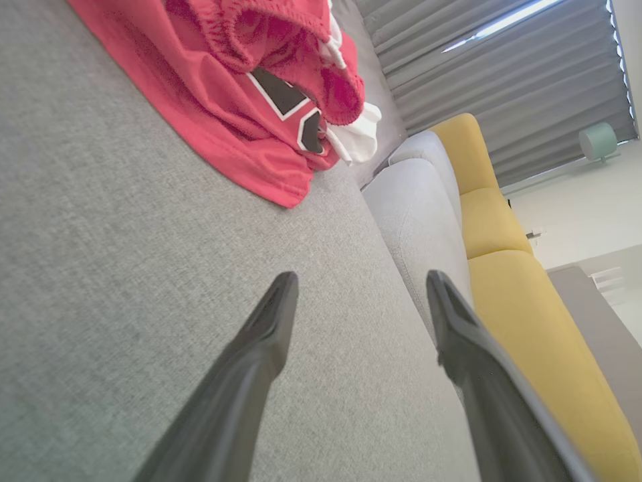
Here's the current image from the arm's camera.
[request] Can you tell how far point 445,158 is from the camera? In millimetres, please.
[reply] 2208
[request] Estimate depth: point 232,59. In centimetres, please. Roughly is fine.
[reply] 19
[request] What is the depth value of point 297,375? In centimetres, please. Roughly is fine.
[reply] 19
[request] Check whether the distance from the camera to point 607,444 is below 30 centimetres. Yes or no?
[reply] no
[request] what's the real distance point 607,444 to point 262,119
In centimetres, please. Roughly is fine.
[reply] 97
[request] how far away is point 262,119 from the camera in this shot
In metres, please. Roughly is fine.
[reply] 0.21
